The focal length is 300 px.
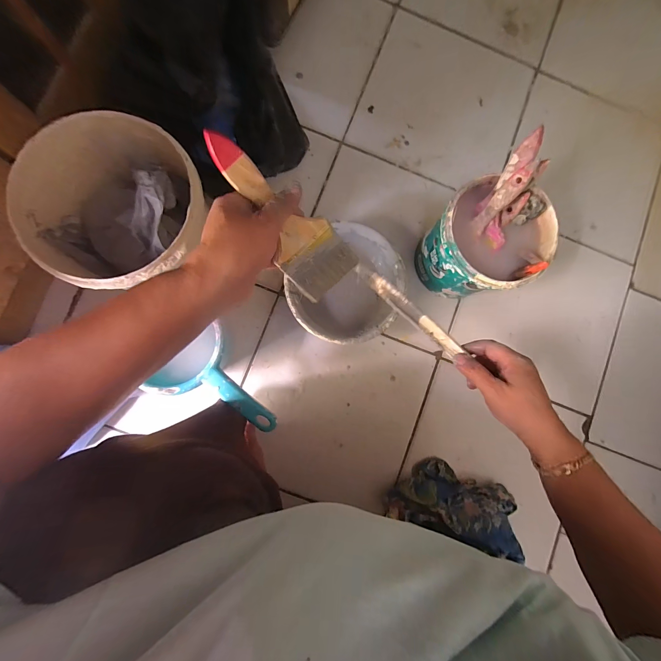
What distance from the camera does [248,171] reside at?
24.3cm

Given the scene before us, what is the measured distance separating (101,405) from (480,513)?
55.9 cm

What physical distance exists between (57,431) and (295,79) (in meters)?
0.66

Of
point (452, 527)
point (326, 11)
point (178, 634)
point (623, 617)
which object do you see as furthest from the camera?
point (326, 11)

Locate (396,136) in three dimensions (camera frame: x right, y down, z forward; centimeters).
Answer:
(12.7, -37.1, 57.5)

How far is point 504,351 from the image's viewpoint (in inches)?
13.47

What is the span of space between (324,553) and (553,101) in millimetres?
862

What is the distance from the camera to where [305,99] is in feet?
1.84

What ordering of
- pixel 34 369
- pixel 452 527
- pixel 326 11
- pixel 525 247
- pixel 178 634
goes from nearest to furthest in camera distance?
1. pixel 178 634
2. pixel 34 369
3. pixel 525 247
4. pixel 452 527
5. pixel 326 11

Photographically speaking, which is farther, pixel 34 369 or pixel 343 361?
pixel 343 361

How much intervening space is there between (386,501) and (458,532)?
11.8 centimetres

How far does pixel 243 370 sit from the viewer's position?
53.2 centimetres

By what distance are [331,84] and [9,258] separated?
23.66 inches

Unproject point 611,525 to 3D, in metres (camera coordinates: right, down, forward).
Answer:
(0.255, 0.177, 0.273)

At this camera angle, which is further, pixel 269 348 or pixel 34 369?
pixel 269 348

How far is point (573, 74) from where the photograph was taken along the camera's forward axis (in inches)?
26.15

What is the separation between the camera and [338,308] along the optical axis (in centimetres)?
54.3

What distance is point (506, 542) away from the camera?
1.633 feet

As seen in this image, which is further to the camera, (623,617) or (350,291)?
(350,291)

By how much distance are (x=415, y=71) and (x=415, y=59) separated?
0.03 m

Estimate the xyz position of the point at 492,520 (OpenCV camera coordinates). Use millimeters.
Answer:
(267, 314, 496)

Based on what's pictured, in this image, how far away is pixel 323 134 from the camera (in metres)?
0.56

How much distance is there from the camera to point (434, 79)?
0.59 metres
